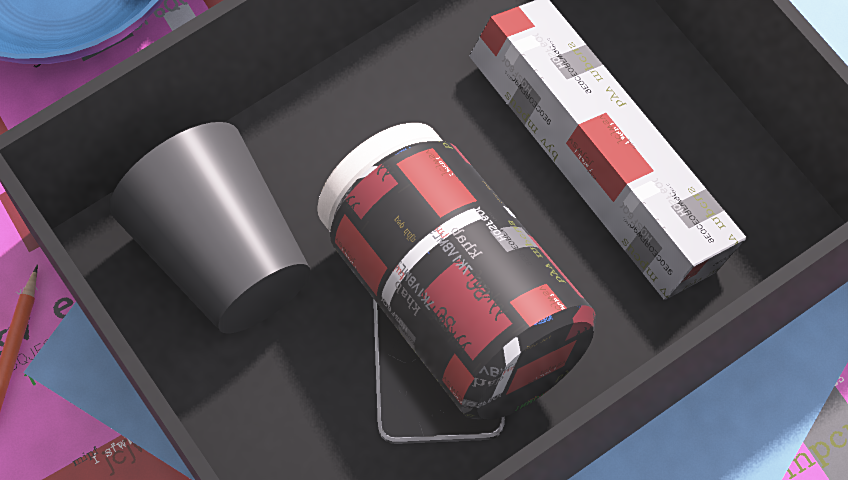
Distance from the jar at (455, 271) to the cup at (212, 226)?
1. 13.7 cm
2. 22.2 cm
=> 1
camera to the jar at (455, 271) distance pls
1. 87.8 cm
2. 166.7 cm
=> 1
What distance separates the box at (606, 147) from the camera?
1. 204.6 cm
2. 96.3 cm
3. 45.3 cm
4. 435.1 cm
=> 2
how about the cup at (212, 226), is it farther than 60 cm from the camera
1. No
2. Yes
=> 2
